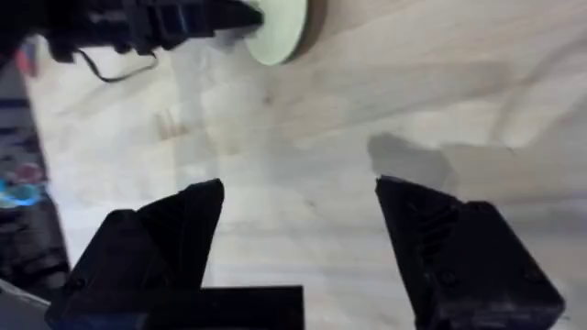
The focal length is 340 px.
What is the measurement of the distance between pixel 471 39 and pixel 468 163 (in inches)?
3.94

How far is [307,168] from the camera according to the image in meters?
0.380

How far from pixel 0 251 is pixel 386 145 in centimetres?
417.5

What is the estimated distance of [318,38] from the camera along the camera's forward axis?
348 millimetres

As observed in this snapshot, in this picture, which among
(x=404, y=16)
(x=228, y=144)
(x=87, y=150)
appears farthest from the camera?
(x=87, y=150)

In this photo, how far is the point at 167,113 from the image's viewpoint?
1.721 ft

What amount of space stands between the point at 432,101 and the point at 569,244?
0.148 meters

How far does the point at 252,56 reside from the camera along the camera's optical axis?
1.325ft

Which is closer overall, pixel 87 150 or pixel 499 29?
pixel 499 29

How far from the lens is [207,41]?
17.58 inches

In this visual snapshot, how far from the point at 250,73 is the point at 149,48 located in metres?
0.116

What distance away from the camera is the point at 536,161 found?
0.253m

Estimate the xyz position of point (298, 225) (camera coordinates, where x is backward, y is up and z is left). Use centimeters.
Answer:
(-40.0, -7.7, -0.1)

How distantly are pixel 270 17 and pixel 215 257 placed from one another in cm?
34.6

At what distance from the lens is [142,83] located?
1.812ft

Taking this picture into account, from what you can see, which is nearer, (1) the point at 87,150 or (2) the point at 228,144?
(2) the point at 228,144

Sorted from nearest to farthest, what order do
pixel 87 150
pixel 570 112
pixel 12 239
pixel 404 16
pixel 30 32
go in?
pixel 570 112, pixel 404 16, pixel 30 32, pixel 87 150, pixel 12 239

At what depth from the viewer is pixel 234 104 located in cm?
43.5

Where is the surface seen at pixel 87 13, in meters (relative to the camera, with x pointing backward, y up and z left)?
(-0.344, 0.151, 0.216)

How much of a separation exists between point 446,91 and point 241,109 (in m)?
0.244

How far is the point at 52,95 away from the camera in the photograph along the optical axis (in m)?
0.780

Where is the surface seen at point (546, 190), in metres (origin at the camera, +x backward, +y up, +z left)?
(-0.252, -0.022, -0.187)

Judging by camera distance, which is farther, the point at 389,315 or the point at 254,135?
the point at 254,135
